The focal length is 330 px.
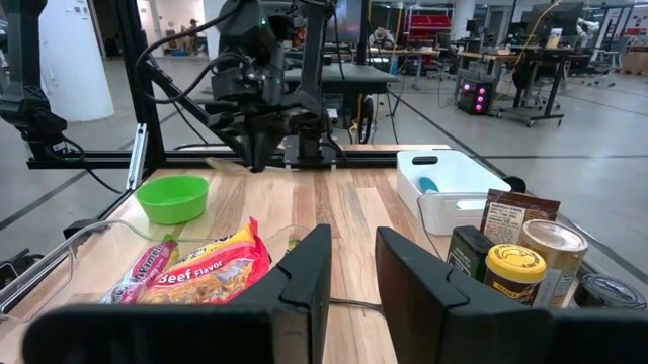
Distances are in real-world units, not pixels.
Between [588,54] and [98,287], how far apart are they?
19.796ft

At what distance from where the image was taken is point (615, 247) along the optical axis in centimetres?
201.6

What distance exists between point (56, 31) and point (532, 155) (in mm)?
5014

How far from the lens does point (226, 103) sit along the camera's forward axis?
466 millimetres

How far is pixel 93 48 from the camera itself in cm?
355.7

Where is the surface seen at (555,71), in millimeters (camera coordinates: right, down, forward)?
(3019, -1474, 4262)

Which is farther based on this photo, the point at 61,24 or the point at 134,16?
the point at 61,24

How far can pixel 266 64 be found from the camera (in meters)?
0.472

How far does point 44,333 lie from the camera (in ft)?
0.112

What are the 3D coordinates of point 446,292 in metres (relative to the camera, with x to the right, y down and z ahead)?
(0.023, 0.021, 0.063)

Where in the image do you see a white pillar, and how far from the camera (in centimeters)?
[76, 56], 342.9 centimeters

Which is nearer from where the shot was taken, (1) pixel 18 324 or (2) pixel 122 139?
(1) pixel 18 324

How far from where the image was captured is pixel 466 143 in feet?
12.073

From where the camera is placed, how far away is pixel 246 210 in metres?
0.606

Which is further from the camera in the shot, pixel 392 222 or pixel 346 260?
pixel 392 222

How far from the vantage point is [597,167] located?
318.6 cm

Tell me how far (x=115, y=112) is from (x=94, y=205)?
7.273 feet

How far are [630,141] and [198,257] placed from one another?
524.1cm
